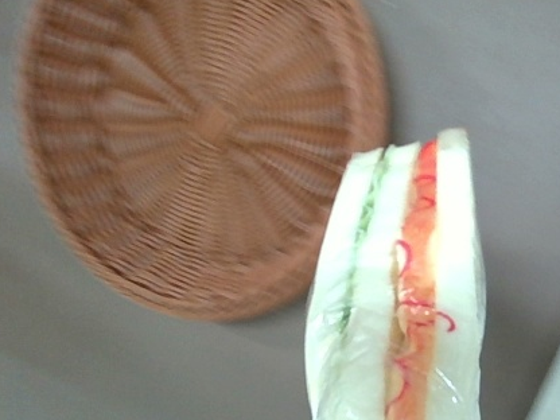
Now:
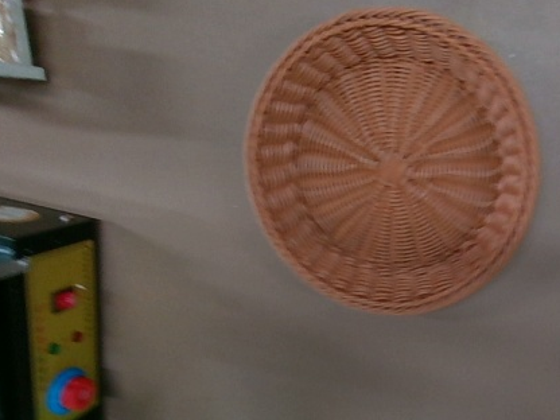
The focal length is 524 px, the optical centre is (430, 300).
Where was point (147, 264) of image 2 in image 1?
out of view
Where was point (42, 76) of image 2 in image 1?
out of view
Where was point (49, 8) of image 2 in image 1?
out of view
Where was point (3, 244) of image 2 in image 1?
out of view
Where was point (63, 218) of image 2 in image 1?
out of view
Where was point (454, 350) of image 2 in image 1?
[268, 386]
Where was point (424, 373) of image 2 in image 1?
[228, 410]
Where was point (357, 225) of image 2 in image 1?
[164, 193]
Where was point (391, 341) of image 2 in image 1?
[192, 357]
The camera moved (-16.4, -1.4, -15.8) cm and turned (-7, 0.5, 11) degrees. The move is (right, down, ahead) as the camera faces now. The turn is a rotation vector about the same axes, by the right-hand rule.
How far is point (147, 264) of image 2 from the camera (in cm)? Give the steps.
Same point in image 1: out of view, so can't triangulate
Estimated depth ~ 64.1 cm
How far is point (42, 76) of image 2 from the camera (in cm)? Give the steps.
Same point in image 1: out of view, so can't triangulate
Estimated depth ~ 57.1 cm
